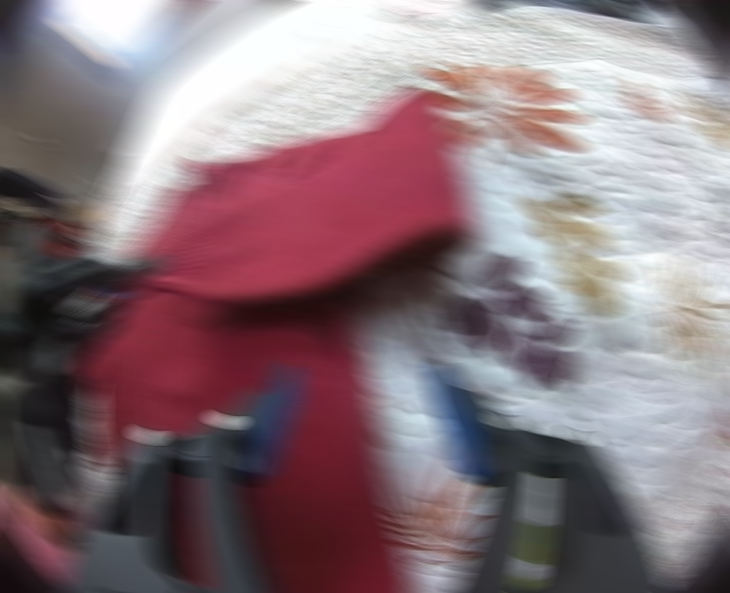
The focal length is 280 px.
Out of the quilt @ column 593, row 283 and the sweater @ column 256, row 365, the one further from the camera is the sweater.
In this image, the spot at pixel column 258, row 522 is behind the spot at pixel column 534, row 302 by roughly 3 cm.
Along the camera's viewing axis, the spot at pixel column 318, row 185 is 20 cm out.
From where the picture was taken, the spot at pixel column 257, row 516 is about 17 cm away.
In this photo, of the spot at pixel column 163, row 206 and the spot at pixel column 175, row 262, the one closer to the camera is the spot at pixel column 175, row 262.
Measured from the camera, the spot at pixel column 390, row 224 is 15 cm away.
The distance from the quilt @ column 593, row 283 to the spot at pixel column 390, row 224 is 13 cm.
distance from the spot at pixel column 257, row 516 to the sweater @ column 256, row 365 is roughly 13 cm
